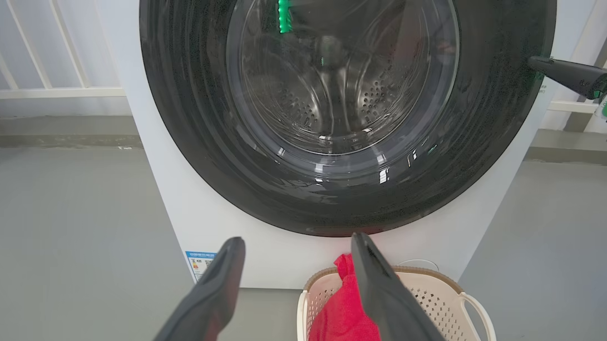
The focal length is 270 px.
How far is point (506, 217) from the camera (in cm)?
81.9
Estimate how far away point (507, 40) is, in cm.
27.4
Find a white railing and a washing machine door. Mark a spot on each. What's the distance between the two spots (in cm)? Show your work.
White railing: at (34, 92), depth ≈ 105.6 cm
Washing machine door: at (184, 111), depth ≈ 32.7 cm
Difference across the image ≈ 101.5 cm
Depth difference = 105.6 - 32.7 = 72.9 cm
Total distance = √(difference across the image² + depth difference²) = √(101.5² + 72.9²) = 125.0 cm
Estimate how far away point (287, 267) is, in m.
0.525
